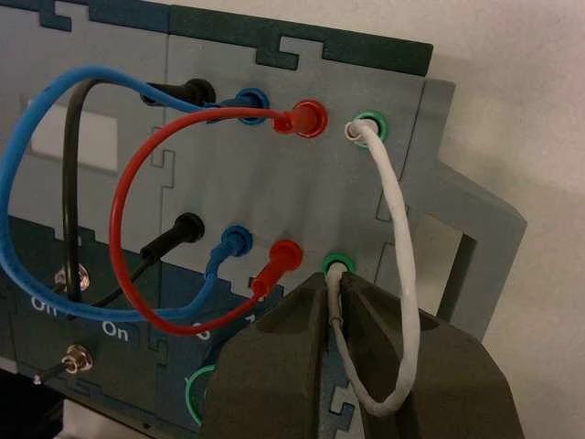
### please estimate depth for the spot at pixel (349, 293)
11.8 cm

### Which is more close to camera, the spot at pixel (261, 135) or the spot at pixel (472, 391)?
the spot at pixel (472, 391)

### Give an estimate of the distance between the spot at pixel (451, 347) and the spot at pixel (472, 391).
1.1 cm

